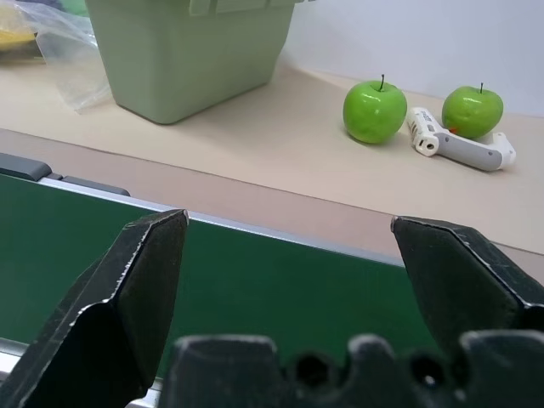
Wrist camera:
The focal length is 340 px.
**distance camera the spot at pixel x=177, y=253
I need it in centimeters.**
Approximately 9.2 cm

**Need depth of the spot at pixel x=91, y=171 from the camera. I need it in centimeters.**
Approximately 28.9 cm

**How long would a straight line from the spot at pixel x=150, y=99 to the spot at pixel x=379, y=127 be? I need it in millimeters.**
Approximately 249 mm

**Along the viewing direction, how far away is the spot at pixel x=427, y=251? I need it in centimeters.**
Approximately 8.4 cm

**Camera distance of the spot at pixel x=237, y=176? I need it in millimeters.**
Approximately 310 mm

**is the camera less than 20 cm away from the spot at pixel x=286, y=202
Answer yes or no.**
No

